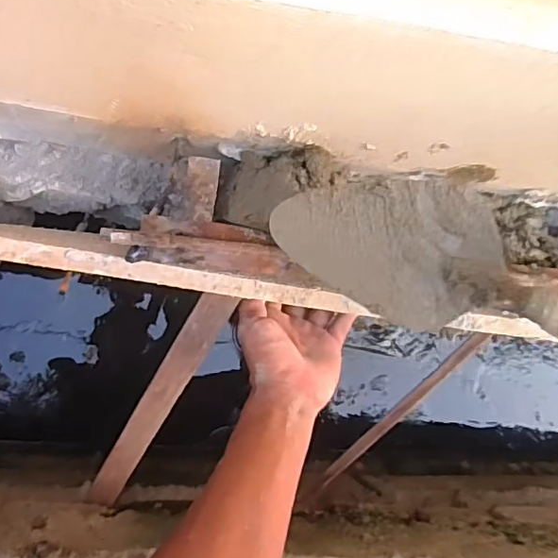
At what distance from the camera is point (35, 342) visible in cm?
76.0

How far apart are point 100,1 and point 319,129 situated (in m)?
0.182

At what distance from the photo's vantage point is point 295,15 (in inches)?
9.51

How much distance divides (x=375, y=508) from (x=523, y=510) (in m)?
0.203

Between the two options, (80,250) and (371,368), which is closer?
(80,250)

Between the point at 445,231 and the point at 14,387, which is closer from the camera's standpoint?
the point at 445,231

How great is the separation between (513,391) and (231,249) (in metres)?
0.751

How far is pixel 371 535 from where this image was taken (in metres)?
0.584

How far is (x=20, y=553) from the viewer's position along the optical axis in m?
0.440

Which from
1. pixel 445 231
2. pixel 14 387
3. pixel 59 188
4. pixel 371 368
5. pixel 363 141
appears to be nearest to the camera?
pixel 445 231

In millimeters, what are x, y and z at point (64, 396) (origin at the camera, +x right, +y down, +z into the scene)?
(-311, 170, 775)

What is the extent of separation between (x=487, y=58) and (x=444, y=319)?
15.3cm

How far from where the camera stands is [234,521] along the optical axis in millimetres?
366

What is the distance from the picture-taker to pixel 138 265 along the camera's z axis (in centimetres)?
41.4

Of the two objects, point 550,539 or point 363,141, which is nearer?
point 363,141

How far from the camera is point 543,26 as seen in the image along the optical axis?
258 millimetres

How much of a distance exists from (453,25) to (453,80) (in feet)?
0.151

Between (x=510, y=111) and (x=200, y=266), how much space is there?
227 mm

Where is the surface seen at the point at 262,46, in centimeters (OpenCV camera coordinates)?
(-0.9, -11.2, 27.3)

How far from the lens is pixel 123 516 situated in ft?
1.796

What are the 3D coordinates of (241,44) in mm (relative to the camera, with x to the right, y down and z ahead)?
(-19, -113, 271)

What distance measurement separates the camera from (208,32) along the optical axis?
259mm

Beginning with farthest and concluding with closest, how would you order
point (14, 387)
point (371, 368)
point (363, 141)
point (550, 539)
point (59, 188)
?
1. point (371, 368)
2. point (14, 387)
3. point (550, 539)
4. point (59, 188)
5. point (363, 141)
